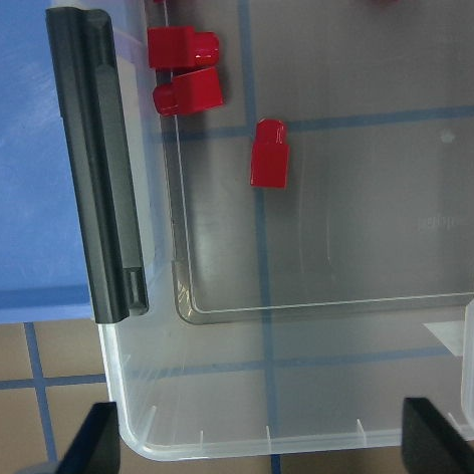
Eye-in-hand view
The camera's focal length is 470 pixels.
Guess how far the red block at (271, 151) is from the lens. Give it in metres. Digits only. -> 0.408
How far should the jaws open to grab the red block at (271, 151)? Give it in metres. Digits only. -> 0.031
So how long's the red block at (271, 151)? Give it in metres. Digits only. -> 0.060
